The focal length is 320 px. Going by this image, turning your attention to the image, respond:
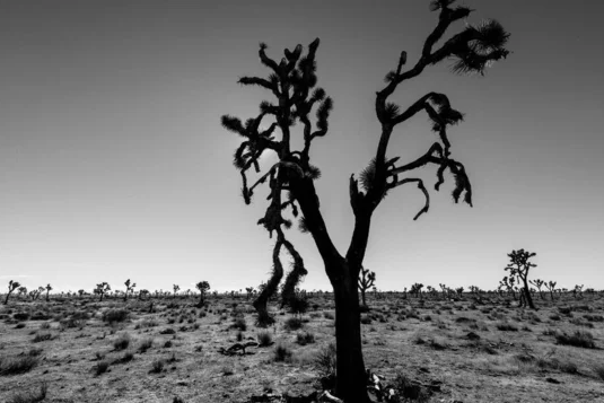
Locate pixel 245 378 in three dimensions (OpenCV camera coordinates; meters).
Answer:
(-1.84, 5.73, 10.26)

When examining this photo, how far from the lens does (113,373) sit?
11181mm

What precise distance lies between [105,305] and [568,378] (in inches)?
2292

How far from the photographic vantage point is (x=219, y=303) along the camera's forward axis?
177ft

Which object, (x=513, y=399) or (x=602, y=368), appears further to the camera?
(x=602, y=368)

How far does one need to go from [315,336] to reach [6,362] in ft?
43.5

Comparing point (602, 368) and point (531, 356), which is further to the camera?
point (531, 356)

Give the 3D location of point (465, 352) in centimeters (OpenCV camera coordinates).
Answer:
(711, 659, 1421)

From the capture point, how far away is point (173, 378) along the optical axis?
34.3 ft

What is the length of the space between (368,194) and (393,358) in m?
8.12

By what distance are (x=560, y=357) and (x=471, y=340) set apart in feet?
13.2

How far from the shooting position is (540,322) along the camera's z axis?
24.9 meters

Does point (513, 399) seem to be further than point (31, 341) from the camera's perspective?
No

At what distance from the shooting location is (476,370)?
1147 cm

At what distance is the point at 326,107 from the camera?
9.54 metres

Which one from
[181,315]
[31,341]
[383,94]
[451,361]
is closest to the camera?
[383,94]

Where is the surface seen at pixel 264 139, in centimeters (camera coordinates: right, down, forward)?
(-100, -165, 848)

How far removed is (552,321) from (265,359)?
24.9m

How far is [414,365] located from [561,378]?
14.4 ft

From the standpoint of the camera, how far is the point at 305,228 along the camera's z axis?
8.65m

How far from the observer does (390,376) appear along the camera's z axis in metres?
10.2

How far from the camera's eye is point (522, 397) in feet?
29.0

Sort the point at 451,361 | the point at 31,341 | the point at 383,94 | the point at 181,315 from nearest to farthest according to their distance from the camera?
1. the point at 383,94
2. the point at 451,361
3. the point at 31,341
4. the point at 181,315
